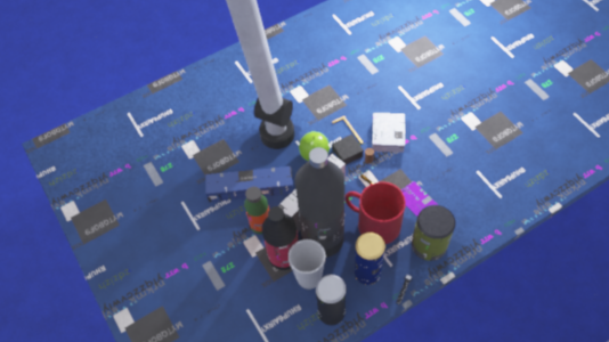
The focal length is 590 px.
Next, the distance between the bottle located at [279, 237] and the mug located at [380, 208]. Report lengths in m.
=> roughly 0.27 metres
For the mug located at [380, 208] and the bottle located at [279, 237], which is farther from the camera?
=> the mug
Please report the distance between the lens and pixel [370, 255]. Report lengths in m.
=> roughly 1.06 metres
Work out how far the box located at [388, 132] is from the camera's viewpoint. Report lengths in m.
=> roughly 1.34 metres
